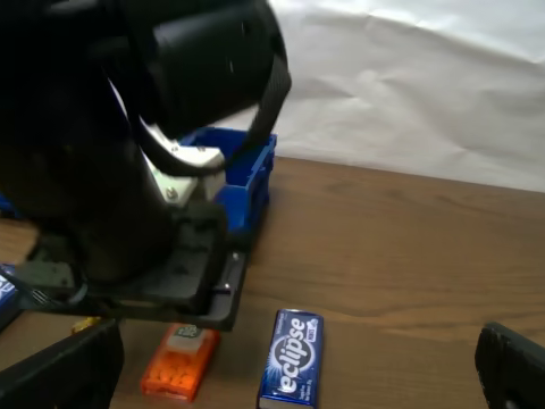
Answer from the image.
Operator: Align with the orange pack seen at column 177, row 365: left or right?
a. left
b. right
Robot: a. left
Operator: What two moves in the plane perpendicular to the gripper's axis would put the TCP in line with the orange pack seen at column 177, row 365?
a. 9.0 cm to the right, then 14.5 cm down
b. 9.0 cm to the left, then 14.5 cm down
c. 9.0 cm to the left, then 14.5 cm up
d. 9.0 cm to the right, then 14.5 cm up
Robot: b. 9.0 cm to the left, then 14.5 cm down
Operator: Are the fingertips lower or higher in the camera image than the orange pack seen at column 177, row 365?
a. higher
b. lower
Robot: a. higher
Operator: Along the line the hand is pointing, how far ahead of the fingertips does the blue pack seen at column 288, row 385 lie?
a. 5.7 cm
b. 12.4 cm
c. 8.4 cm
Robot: c. 8.4 cm
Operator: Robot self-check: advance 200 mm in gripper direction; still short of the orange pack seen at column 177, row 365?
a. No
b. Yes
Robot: a. No
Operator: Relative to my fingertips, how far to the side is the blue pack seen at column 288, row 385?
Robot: 1.1 cm to the left
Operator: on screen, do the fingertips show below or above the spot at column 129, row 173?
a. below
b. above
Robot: a. below
